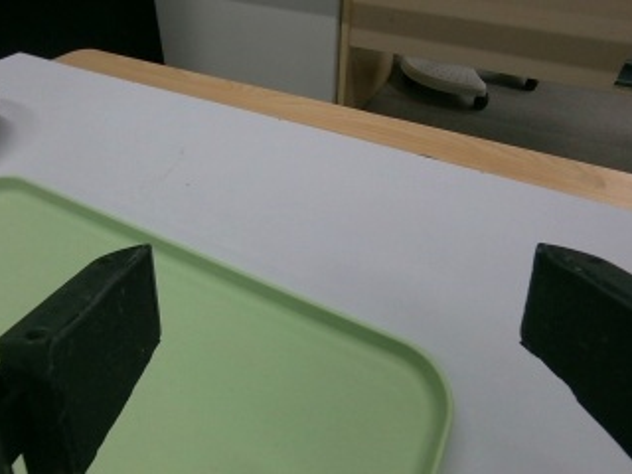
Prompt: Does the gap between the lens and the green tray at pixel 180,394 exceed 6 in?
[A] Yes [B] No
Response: A

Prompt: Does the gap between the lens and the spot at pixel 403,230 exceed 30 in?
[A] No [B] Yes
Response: A

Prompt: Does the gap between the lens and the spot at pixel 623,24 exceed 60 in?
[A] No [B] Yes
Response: A

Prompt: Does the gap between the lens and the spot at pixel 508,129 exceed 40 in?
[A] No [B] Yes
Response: B

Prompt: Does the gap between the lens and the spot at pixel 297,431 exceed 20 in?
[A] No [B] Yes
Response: A

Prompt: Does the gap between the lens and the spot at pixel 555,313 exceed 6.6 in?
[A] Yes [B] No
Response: B

